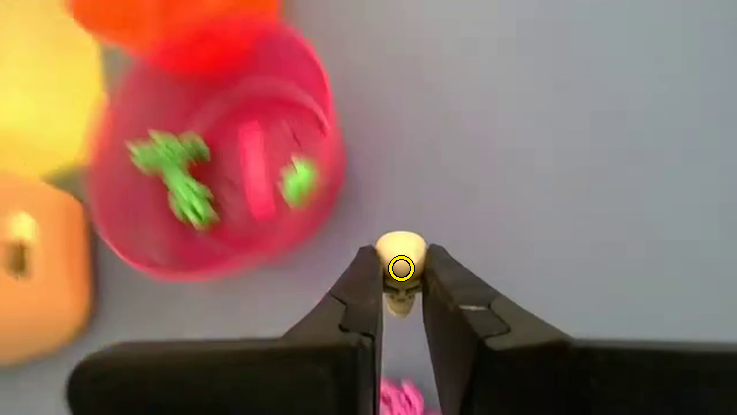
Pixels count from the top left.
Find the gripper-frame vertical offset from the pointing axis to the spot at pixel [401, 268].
Up 0.6cm
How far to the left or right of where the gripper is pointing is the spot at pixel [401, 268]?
Left 0.1cm
